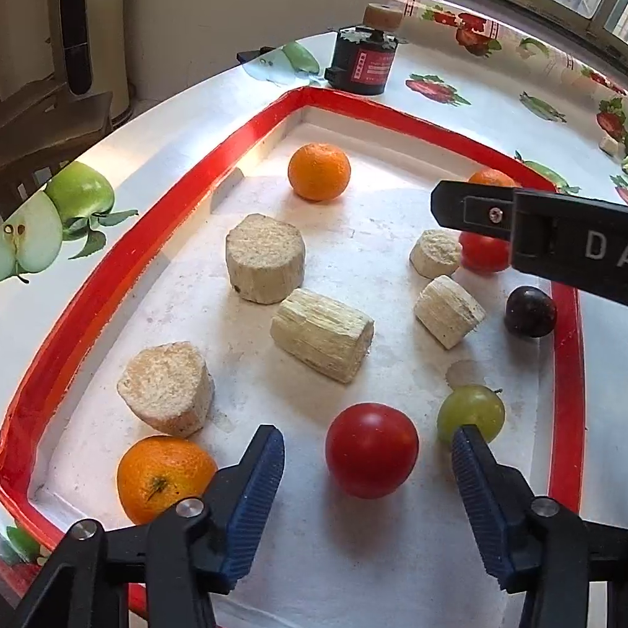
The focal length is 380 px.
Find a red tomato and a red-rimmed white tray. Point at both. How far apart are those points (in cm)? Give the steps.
Red tomato: pixel (370, 446), depth ~ 11.4 cm
Red-rimmed white tray: pixel (380, 594), depth ~ 11.4 cm
Offset in the image plane ~ 5.9 cm
Depth offset = 11.4 - 11.4 = 0.0 cm
Total distance = sqrt(offset in the image plane**2 + depth offset**2) = sqrt(5.9**2 + 0.0**2) = 5.9 cm
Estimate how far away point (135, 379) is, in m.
0.105
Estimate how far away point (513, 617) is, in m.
0.116
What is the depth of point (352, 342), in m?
0.138
